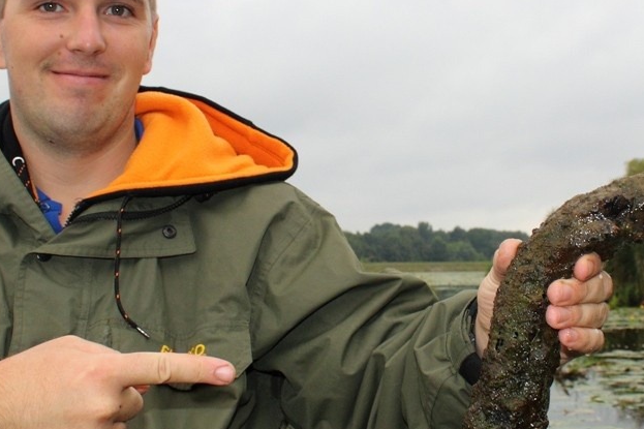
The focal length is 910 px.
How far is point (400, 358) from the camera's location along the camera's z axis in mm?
2255

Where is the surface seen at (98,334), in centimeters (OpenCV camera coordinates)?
(-53, 28, 223)

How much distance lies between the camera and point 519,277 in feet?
6.29

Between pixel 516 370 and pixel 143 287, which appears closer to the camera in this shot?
pixel 516 370

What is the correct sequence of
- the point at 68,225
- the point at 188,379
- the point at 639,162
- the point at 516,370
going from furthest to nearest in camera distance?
1. the point at 639,162
2. the point at 68,225
3. the point at 516,370
4. the point at 188,379

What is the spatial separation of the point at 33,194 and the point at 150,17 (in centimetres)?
60

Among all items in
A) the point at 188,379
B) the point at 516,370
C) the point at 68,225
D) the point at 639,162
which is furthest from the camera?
the point at 639,162

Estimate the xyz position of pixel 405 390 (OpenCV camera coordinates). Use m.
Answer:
(0.21, 0.43, 2.24)

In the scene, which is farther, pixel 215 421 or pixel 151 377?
pixel 215 421

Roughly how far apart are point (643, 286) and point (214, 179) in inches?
670

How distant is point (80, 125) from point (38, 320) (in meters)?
0.55

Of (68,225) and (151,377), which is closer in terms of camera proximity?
(151,377)

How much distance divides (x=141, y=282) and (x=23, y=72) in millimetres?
659

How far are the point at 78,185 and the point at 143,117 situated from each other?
31 centimetres

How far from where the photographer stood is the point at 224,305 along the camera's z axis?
92.2 inches

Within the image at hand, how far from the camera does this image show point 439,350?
85.4 inches

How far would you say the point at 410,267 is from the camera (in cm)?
4330

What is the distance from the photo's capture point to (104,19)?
2.46m

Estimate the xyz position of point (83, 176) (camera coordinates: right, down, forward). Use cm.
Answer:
(-67, -11, 264)

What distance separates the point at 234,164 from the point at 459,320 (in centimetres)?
75

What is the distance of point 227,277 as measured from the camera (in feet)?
7.74

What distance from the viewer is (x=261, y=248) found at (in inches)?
95.9

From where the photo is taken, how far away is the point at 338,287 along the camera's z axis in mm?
2361
